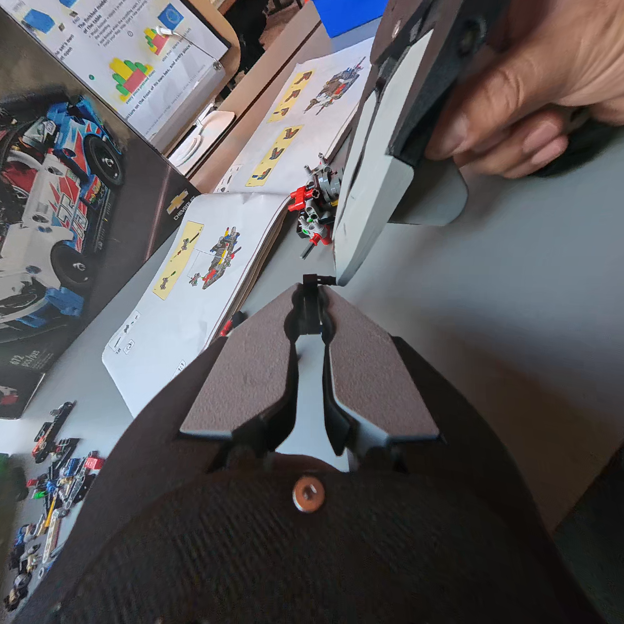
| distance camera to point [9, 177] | 29.1 cm |
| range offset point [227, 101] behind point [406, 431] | 50.8 cm |
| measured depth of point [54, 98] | 27.6 cm |
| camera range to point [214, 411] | 6.9 cm |
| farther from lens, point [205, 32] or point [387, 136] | point [205, 32] |
